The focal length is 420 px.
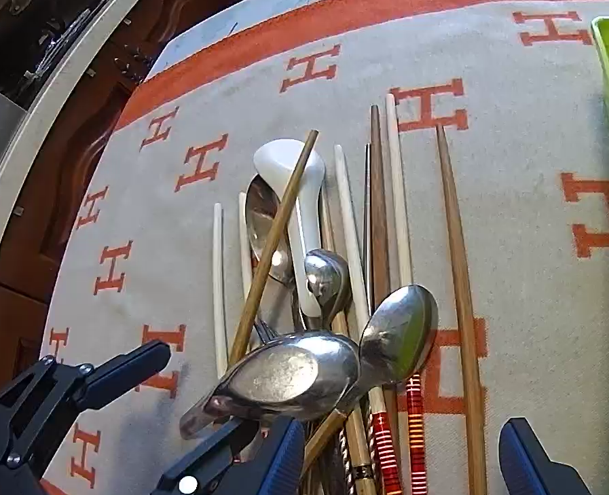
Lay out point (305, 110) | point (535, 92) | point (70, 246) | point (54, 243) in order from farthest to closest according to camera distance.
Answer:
point (54, 243) > point (70, 246) > point (305, 110) > point (535, 92)

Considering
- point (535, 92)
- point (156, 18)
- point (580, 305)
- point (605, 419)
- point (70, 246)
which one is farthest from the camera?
point (156, 18)

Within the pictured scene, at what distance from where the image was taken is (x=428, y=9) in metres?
0.276

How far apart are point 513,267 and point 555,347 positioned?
0.040 meters

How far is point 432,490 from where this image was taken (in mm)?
139

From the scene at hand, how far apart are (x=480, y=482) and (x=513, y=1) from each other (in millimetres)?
308

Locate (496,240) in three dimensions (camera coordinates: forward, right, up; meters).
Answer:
(0.172, 0.084, 0.005)

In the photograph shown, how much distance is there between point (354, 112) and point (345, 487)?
0.697 feet

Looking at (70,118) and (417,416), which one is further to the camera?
(70,118)

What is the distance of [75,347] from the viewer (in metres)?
0.322

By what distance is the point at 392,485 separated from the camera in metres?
0.137

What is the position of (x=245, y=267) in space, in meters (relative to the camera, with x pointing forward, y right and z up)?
(0.241, -0.034, -0.011)

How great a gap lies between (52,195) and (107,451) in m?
0.400

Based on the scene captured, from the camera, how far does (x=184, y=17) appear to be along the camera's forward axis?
0.742 m

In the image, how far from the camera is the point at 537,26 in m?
0.218

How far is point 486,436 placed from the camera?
0.138 metres

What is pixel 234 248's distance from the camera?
255 mm

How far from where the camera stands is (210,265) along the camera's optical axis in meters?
0.261

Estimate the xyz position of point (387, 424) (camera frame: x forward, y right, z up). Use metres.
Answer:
(0.151, 0.031, -0.069)

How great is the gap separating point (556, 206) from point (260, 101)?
0.234 m

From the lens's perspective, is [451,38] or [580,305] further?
[451,38]

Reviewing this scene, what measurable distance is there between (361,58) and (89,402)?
0.893 feet

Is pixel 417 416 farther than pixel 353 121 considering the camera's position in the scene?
No
